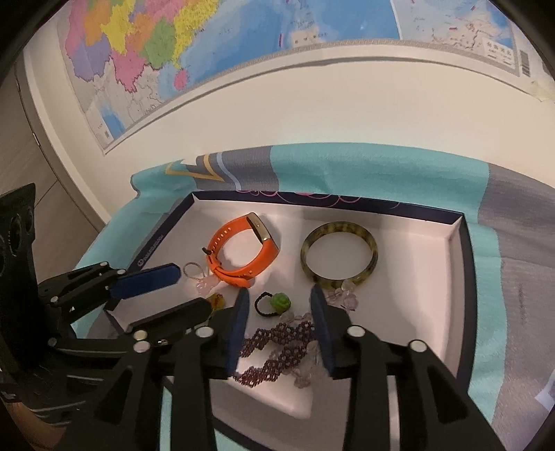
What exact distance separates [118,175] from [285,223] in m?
0.668

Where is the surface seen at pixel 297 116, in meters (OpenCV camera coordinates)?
(0.021, -0.139, 0.209)

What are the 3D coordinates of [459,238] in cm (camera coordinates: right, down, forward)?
(13.9, -0.1, 12.0)

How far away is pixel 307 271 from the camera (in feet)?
0.510

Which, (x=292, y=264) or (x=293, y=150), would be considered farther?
(x=293, y=150)

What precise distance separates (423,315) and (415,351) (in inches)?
2.73

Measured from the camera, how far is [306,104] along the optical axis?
194 mm

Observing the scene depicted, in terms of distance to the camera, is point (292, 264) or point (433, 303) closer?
point (433, 303)

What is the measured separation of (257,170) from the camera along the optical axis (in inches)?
10.54

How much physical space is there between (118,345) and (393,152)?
260 millimetres

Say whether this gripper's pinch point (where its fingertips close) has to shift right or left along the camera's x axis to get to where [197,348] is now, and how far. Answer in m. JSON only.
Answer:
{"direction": "left", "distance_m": 0.031}

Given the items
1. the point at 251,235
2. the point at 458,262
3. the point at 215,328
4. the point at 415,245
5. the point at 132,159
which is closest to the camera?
the point at 215,328

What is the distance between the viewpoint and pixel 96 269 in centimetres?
11.7

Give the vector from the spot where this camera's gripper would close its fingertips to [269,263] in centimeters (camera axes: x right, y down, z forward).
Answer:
(-0.9, -1.7, 4.6)

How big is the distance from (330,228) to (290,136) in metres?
0.130

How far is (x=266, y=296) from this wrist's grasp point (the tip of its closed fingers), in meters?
0.032

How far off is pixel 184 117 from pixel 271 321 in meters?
0.314

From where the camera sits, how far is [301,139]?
0.751 feet

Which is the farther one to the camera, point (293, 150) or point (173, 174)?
point (173, 174)

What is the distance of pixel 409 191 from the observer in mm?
189

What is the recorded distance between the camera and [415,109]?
144 mm

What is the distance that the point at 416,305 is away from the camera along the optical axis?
12.0cm

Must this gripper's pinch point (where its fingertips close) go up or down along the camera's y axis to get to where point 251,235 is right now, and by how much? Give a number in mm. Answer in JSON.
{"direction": "up", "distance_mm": 41}

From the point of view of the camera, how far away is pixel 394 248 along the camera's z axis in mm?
153

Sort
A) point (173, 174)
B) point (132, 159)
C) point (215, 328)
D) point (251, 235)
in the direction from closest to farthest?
point (215, 328)
point (251, 235)
point (173, 174)
point (132, 159)

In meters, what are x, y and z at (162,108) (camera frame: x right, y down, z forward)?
(-0.197, -0.223, 0.267)

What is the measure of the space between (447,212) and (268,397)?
184 mm
